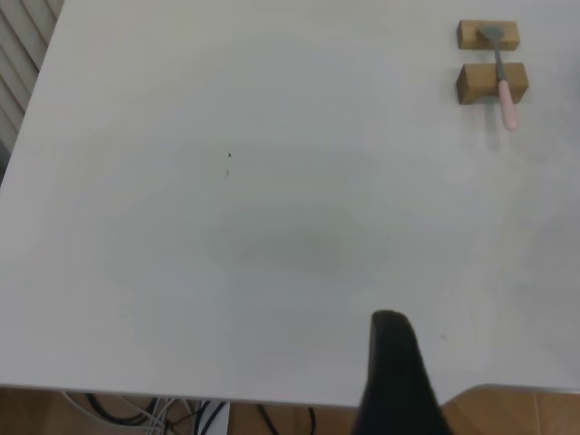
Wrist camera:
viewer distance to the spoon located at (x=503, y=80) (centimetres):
54
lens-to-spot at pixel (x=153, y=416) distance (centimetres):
112
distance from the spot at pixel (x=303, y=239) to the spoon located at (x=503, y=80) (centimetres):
25
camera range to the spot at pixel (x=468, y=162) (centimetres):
54
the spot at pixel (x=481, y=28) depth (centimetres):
59
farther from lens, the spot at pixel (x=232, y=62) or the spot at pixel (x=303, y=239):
spot at pixel (x=232, y=62)
